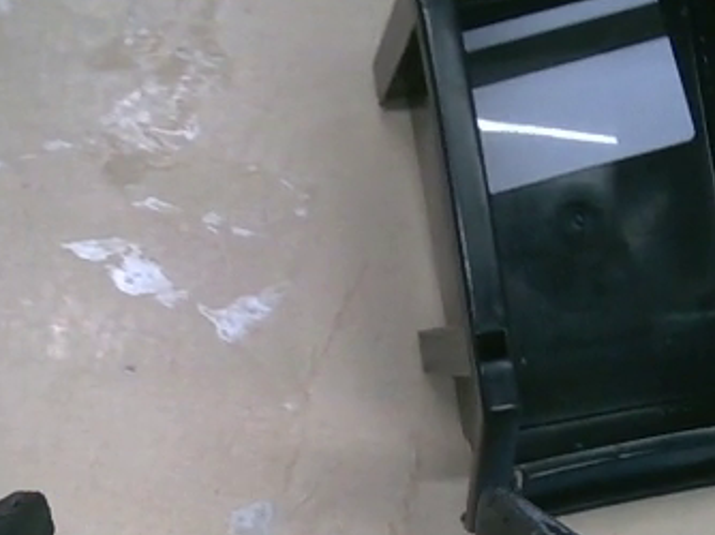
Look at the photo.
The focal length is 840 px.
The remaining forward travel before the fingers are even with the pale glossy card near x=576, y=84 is 0.174 metres.
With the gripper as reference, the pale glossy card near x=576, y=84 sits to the right.
